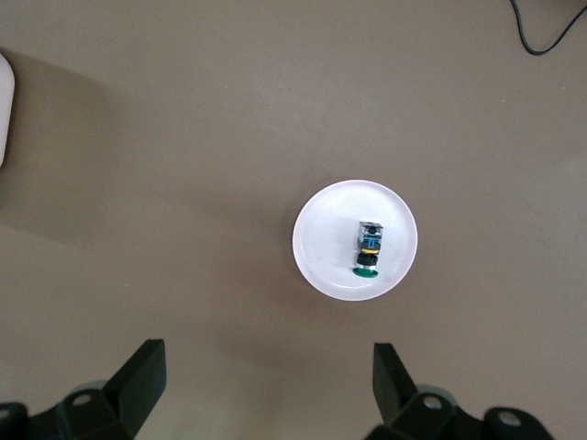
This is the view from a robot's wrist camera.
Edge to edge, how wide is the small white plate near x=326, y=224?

Approximately 19 centimetres

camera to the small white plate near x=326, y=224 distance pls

Approximately 54 centimetres

